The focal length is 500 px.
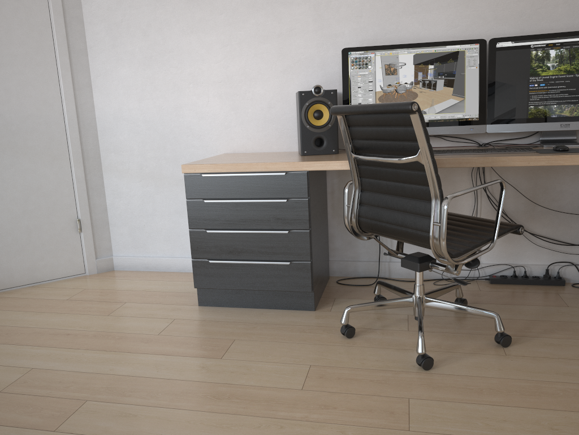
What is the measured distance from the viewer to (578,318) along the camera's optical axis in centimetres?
227

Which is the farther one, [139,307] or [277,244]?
[139,307]

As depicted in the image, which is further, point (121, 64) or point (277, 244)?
point (121, 64)

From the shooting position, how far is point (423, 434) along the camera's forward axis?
60.1 inches

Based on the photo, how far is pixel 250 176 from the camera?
238 centimetres

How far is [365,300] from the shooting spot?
2609 mm

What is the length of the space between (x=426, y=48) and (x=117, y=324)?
81.0 inches

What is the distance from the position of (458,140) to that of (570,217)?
713 millimetres

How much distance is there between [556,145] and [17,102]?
9.59 feet

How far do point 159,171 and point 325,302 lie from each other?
1.34 metres

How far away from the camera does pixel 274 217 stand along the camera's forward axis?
2.40 metres

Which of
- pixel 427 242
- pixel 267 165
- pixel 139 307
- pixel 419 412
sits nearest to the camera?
pixel 419 412

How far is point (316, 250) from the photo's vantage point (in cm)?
253

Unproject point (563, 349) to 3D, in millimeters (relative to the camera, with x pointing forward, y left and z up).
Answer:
(2003, -1094, -525)

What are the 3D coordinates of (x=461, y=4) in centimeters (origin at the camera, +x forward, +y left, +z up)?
(256, -88, 108)

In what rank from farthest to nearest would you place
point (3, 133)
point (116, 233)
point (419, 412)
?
point (116, 233) → point (3, 133) → point (419, 412)

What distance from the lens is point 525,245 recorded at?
2741 mm

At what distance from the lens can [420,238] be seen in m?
1.92

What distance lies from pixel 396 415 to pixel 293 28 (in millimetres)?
2061

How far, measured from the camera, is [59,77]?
3.01 metres

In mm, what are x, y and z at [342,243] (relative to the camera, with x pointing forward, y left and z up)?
(2967, -316, -152)

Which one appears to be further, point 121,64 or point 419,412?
point 121,64

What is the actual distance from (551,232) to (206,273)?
1.85 meters
